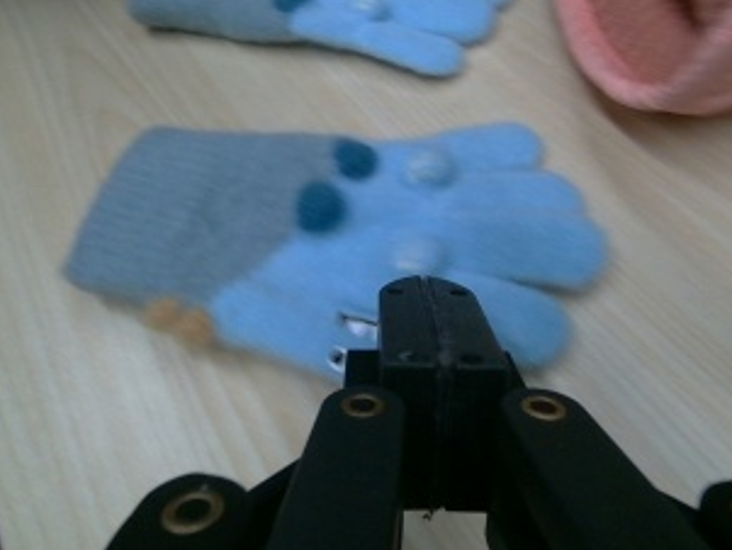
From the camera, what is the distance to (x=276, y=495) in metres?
0.062

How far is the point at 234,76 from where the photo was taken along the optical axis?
0.185 meters

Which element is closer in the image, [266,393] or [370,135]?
[266,393]

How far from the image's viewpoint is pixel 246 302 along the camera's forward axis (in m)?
0.130

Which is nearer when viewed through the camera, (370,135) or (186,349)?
(186,349)

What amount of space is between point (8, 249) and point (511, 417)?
162 mm

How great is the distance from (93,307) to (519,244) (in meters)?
0.117

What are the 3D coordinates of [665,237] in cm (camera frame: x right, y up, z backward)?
(7.9, 1.0, -13.9)

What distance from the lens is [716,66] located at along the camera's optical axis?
0.393 ft

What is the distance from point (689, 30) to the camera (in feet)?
0.431

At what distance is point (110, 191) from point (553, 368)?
0.126 m

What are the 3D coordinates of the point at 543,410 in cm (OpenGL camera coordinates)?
(2.3, -1.7, -6.7)

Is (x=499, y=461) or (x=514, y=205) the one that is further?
(x=514, y=205)

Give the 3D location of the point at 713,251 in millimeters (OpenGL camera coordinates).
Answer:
(90, 6, -136)

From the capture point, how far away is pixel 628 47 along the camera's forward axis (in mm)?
148

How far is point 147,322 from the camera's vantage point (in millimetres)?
144

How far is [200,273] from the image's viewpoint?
0.133 metres

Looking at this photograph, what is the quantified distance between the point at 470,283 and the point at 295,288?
0.043 m

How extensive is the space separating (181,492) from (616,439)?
0.324ft

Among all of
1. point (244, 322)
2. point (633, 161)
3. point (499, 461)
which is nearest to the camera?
point (499, 461)

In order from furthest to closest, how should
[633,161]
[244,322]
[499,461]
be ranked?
[633,161] > [244,322] > [499,461]

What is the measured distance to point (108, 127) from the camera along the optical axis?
0.181 m

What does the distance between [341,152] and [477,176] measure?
1.50 inches
